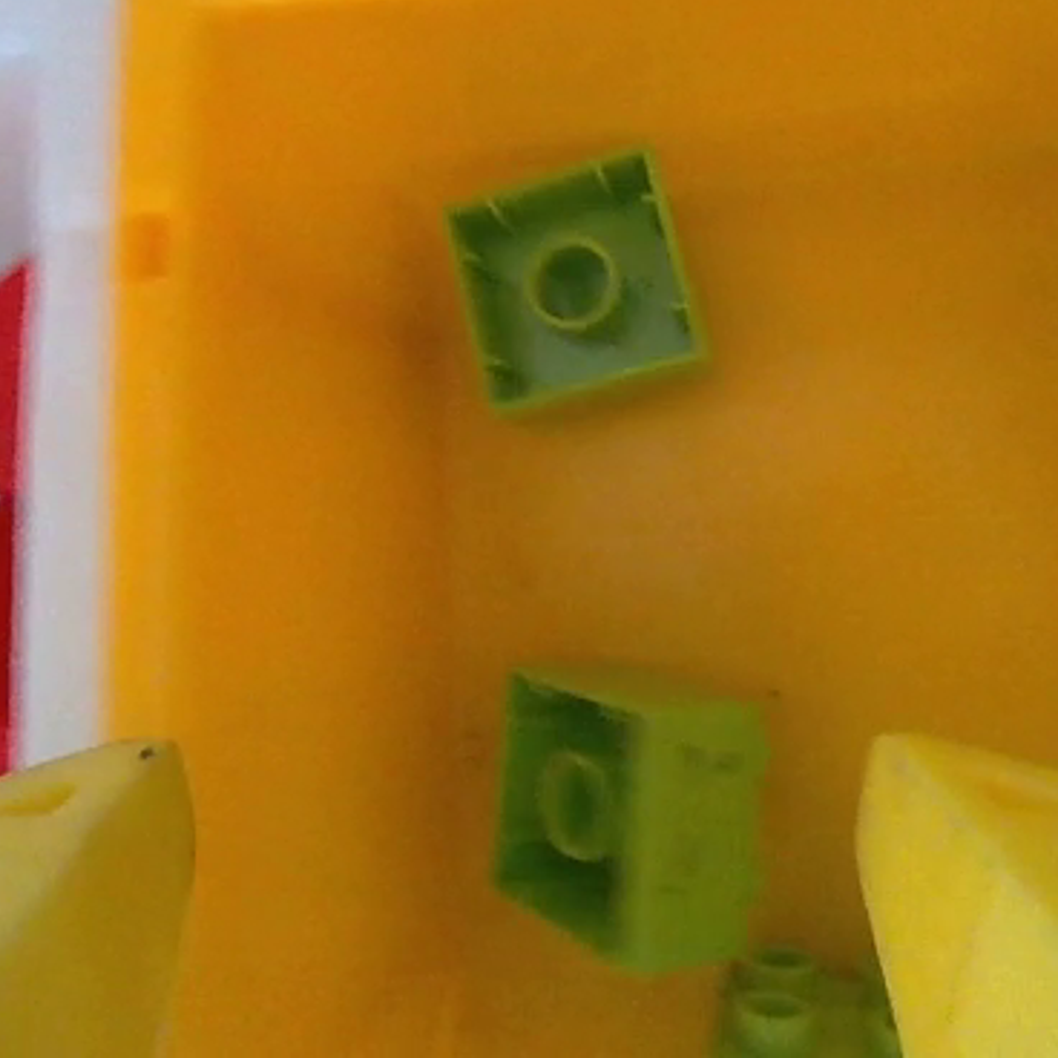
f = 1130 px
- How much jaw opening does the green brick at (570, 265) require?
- Approx. 0.030 meters
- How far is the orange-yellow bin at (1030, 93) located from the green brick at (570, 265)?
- Approx. 0.062 meters
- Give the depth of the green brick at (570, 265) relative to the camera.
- Approx. 0.160 meters
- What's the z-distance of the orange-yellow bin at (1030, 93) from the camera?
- Approx. 0.135 meters
